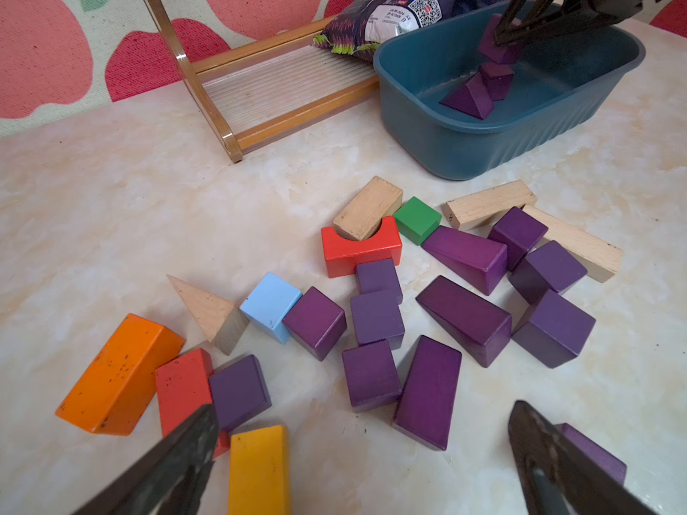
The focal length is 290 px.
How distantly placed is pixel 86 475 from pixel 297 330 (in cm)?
14.3

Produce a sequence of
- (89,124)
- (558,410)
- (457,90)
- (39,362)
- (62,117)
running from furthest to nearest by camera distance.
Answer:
(62,117) > (89,124) > (457,90) > (39,362) > (558,410)

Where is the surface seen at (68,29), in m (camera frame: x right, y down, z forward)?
(-0.328, -0.255, 0.358)

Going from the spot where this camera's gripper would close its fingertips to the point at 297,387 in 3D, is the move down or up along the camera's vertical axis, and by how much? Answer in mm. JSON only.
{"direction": "down", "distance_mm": 31}

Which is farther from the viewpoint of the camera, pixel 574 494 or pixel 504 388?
pixel 504 388

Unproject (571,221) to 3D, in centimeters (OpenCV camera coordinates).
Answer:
(19.9, -2.9, 23.9)

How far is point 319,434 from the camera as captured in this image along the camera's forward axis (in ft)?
0.584

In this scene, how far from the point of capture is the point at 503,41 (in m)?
0.244

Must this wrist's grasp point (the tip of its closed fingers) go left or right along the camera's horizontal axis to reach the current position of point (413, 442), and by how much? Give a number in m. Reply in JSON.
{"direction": "right", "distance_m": 0.036}

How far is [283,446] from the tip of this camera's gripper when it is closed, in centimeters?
9.3

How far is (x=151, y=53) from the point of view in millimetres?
408

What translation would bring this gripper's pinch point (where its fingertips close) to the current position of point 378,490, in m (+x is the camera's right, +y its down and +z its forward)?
(0.014, 0.073, 0.066)

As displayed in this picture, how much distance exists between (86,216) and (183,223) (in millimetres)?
98

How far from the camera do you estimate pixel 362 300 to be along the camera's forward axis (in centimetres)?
18.8

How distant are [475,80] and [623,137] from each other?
0.547 ft

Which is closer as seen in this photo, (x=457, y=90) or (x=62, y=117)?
(x=457, y=90)

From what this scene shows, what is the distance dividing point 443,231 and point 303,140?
7.25 inches

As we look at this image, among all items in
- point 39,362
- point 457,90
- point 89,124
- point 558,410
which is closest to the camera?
point 558,410

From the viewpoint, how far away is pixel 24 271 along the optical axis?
259 mm

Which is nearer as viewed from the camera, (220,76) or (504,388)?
(504,388)

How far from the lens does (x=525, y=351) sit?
19.0 centimetres

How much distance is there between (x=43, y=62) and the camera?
366 millimetres

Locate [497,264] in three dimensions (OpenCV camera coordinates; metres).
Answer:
(0.111, 0.004, 0.203)

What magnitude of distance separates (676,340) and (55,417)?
41.2 cm

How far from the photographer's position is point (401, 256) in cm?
23.6

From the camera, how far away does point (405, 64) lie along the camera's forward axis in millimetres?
299

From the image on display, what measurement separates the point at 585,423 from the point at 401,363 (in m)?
0.113
